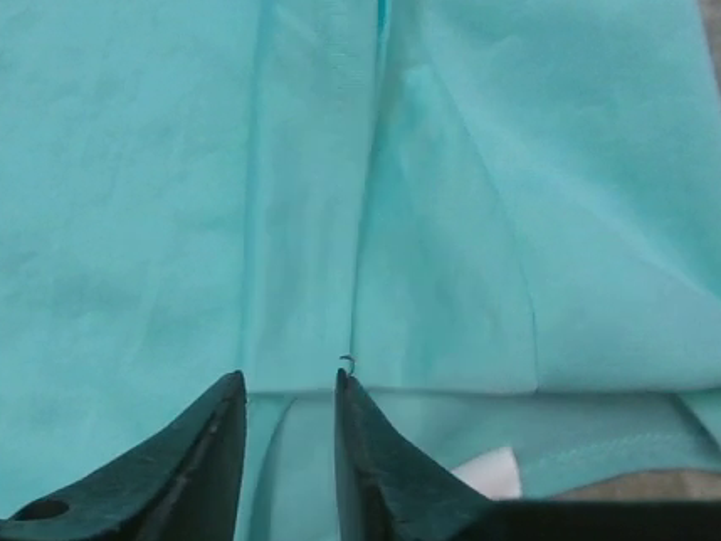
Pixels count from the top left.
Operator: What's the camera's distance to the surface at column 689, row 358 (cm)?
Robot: I'd say 20.5cm.
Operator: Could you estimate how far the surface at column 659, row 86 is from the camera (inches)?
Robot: The surface at column 659, row 86 sits about 8.6in away.
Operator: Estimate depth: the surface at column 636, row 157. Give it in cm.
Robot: The camera is 22.0cm from the surface at column 636, row 157.
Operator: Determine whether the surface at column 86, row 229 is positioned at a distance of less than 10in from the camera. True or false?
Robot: True
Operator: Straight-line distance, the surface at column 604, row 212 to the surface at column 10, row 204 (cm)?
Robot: That's roughly 19.4cm.
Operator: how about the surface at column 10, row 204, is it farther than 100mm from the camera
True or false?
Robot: True
